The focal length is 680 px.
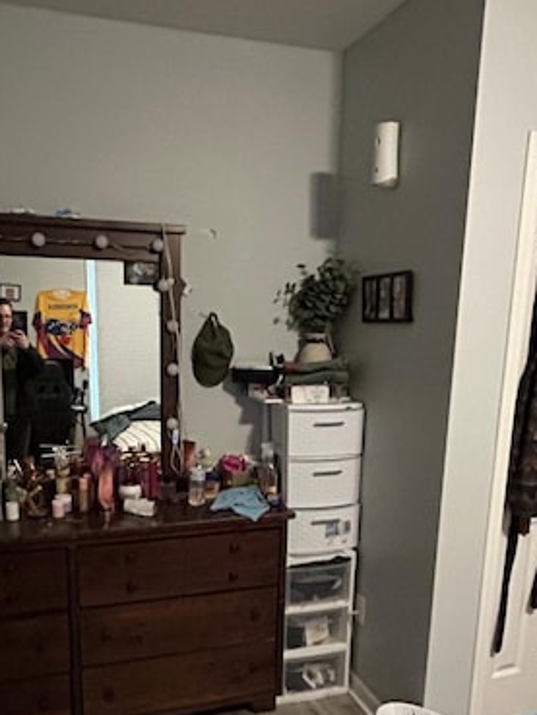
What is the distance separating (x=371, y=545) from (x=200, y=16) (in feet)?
6.72

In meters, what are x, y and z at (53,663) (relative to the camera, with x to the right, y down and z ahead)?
(-0.74, 1.06, 2.16)

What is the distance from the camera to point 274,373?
275 cm

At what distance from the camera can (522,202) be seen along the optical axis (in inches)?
85.3

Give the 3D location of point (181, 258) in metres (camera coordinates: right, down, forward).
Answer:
(-0.34, -0.35, 2.73)

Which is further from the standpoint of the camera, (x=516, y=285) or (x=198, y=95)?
(x=198, y=95)

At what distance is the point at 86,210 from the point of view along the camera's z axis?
8.94 ft

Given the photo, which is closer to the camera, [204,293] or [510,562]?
[510,562]

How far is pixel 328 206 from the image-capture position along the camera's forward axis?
299 centimetres

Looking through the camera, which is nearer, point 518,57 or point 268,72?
point 518,57

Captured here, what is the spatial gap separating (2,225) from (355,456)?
153 cm

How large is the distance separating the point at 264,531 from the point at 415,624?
24.6 inches

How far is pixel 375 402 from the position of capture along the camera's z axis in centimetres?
259

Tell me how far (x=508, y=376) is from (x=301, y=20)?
1500 mm

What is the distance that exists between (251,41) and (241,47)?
5 centimetres

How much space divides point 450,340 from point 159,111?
146 cm

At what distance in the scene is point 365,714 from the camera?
2.47 m

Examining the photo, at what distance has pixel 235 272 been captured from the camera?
286 cm

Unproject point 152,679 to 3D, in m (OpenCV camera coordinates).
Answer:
(-0.42, 1.18, 2.28)

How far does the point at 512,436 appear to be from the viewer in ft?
7.49

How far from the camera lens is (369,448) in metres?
2.62
